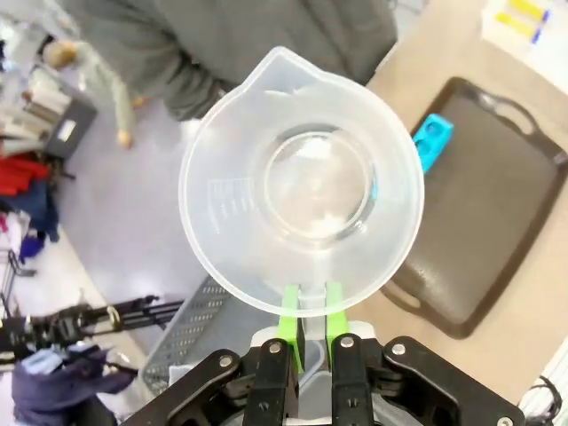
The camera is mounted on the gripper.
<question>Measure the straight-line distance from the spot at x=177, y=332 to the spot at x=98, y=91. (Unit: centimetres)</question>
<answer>About 207cm</answer>
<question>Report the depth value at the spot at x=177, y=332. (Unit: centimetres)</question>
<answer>About 53cm</answer>
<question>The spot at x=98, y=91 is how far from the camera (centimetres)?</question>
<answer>About 188cm</answer>
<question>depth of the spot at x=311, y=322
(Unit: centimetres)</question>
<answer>About 12cm</answer>
